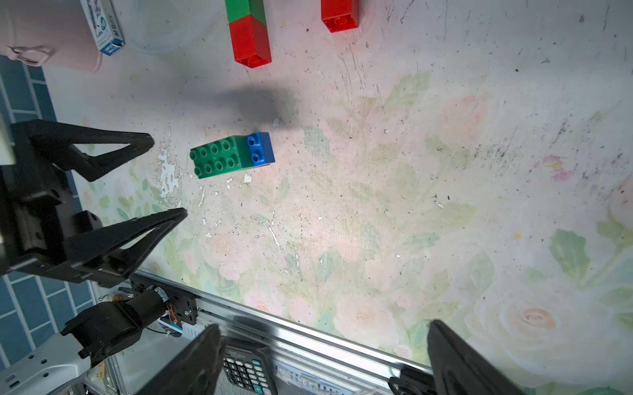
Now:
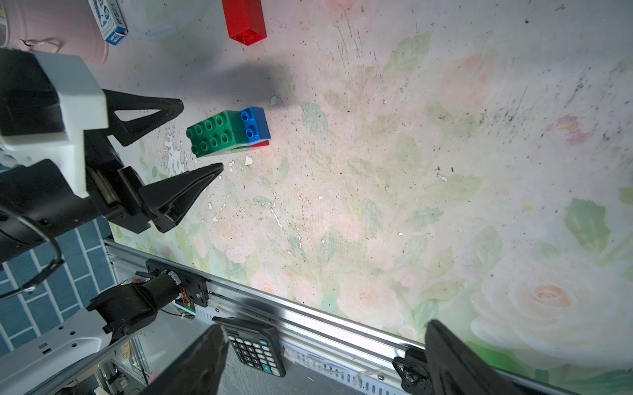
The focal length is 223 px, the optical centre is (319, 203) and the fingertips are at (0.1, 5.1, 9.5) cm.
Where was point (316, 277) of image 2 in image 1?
[313, 296]
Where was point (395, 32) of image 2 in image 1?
[397, 69]
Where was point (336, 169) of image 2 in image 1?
[336, 192]
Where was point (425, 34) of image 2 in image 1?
[425, 73]
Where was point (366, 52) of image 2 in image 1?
[369, 84]
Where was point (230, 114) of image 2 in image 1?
[237, 138]
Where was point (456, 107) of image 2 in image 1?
[453, 141]
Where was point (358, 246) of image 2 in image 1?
[356, 267]
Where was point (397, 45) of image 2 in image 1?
[399, 80]
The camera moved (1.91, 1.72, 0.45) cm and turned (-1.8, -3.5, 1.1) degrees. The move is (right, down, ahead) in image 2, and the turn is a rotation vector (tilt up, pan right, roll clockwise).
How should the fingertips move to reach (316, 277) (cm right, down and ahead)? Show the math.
In image 1: (313, 296)
Lens distortion: small
With the camera's turn undone = (313, 296) rotated by (1.8, 3.5, -1.1) degrees = (328, 288)
Parallax in x = 328 − 316 = 12 px
Pixels from centre = 328 − 319 = 9 px
Depth = (focal length × move right − pixels from centre × move ahead) / parallax = (223 × 1.91 − 9 × 0.45) / 12 = (425.93 − 4.05) / 12 = 421.88 / 12 = 35.2 cm
Right of the camera ≈ -0.5 cm
Down from the camera ≈ 10.9 cm
From the fingertips = (right, down, depth) − fingertips = (-0.5, 10.9, 35.2) − (0.1, 5.1, 9.5) = (-0.6, 5.8, 25.7) cm
Between the fingers? no
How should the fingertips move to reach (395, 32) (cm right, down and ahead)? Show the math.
In image 1: (397, 69)
Lens distortion: small, but non-square pixels can throw off triangulation
Depth by eye ≈ 22.7 cm
Right of the camera ≈ 7.7 cm
Down from the camera ≈ -16.3 cm
From the fingertips = (right, down, depth) − fingertips = (7.7, -16.3, 22.7) − (0.1, 5.1, 9.5) = (7.6, -21.4, 13.2) cm
Between the fingers? no
